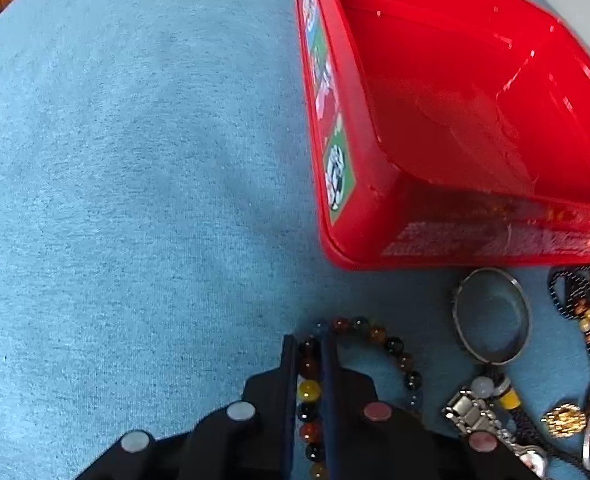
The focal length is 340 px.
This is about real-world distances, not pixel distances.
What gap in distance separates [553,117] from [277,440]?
28.0 cm

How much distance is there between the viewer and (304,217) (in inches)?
5.03

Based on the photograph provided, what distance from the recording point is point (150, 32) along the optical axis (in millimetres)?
169

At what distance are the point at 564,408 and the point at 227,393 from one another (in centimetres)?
14.9

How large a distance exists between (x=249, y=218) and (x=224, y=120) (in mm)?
50

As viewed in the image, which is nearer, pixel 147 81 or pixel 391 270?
pixel 391 270

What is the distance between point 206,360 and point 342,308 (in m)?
0.049

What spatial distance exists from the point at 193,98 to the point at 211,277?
0.287 ft

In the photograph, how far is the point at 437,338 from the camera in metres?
0.118

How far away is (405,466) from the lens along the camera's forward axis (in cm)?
5.5

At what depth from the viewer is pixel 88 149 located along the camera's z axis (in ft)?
0.423

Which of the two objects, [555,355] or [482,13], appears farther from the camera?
[482,13]

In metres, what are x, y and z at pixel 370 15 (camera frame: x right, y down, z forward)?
(0.051, -0.160, 0.204)

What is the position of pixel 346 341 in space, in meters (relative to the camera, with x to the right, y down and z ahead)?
(0.018, 0.035, 0.115)

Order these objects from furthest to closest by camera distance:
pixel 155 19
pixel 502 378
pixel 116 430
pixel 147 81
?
1. pixel 155 19
2. pixel 147 81
3. pixel 502 378
4. pixel 116 430

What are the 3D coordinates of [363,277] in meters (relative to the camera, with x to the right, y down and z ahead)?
(0.025, 0.013, 0.122)

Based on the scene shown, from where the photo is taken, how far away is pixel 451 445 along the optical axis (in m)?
0.063

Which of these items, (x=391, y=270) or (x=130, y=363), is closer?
(x=130, y=363)

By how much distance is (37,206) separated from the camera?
0.377ft

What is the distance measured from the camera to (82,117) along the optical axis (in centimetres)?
13.6

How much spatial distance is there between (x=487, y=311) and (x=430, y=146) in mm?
85

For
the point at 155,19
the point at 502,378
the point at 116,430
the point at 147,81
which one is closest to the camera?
the point at 116,430

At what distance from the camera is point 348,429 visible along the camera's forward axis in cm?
7.0
